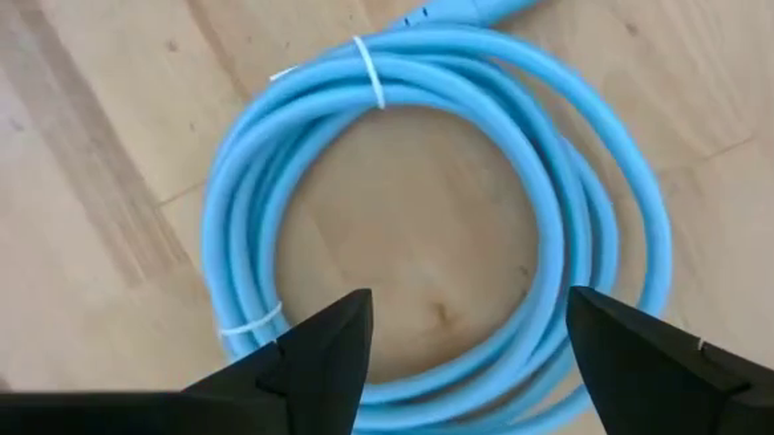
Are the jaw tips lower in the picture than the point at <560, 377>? no
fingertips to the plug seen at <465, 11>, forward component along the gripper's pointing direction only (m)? approx. 0.042 metres
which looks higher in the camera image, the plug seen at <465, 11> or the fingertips the plug seen at <465, 11>
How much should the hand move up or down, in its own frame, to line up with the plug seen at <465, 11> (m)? 0.072 metres up
